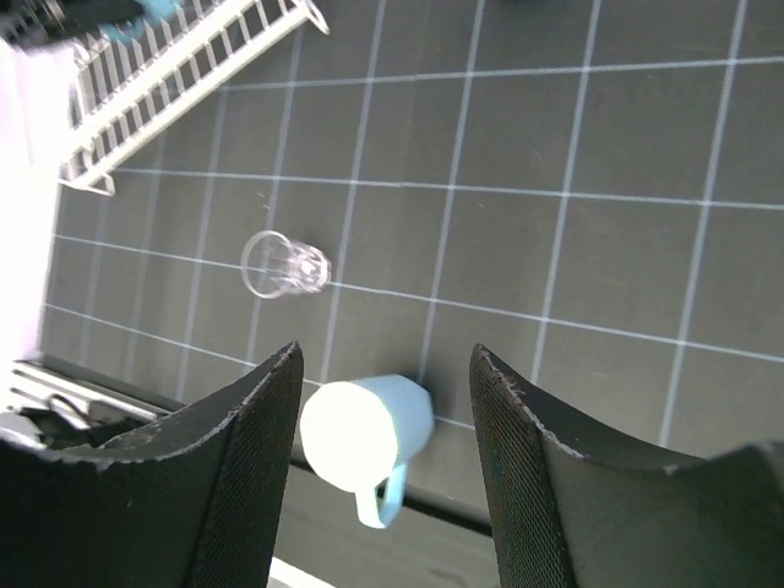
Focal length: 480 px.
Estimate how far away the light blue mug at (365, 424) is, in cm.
37.3
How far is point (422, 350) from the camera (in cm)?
46.1
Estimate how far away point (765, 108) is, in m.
0.350
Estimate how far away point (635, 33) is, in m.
0.391
